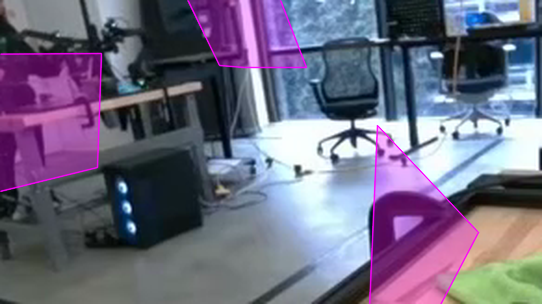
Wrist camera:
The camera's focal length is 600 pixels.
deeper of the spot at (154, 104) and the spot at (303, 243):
the spot at (154, 104)
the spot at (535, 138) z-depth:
14.3 feet
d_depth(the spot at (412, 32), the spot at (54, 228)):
3.0 feet
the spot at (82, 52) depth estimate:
12.3 feet
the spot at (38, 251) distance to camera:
12.5 feet
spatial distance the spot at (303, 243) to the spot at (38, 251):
5.6 feet
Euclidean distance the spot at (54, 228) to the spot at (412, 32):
8.8 feet
